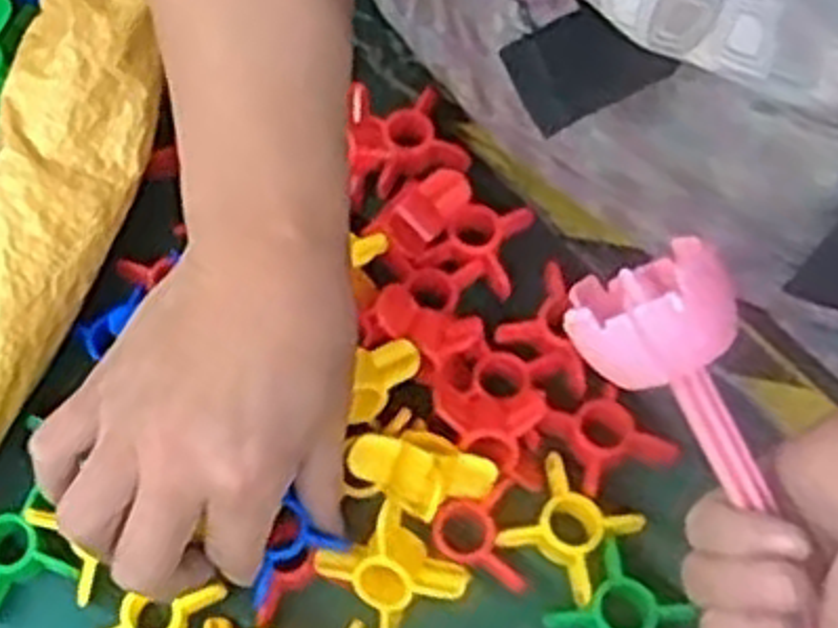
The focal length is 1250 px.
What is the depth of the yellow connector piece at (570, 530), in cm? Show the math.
Endpoints: (546, 461), (641, 531)
Actual size ≈ 4.7 cm
Size in the image = sqrt((641 - 546)^2 + (531 - 461)^2) = 118 px
Distance = focal length * actual size / size in the image = 1250 * 4.7 / 118 = 49.8 cm
